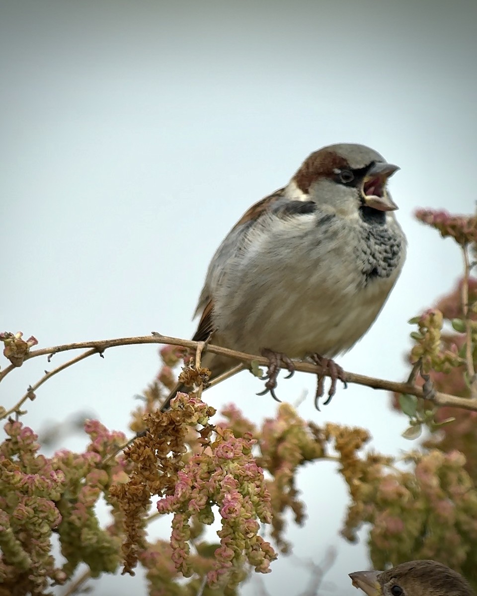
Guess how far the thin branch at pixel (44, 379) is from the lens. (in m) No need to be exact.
The camera is 0.38m from the thin branch at pixel (44, 379).
